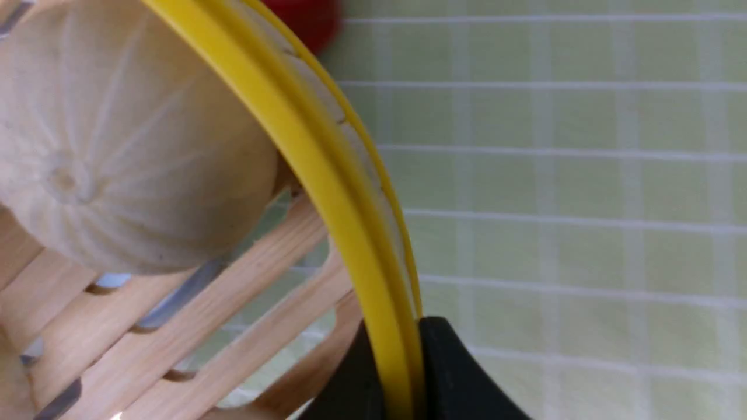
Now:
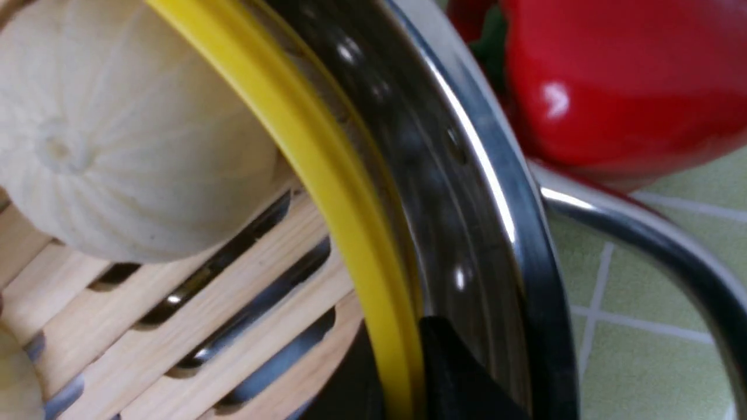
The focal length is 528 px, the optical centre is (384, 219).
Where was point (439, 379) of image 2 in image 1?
on the gripper
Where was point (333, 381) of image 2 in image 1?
on the gripper
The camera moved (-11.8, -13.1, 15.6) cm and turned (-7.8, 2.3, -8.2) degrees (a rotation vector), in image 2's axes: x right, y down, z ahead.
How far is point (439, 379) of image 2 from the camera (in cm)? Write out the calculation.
Same point in image 1: it moves with the camera, so can't triangulate
Estimated depth ≈ 8.9 cm
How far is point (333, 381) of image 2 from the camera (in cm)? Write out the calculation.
Same point in image 1: it moves with the camera, so can't triangulate
Estimated depth ≈ 8.8 cm
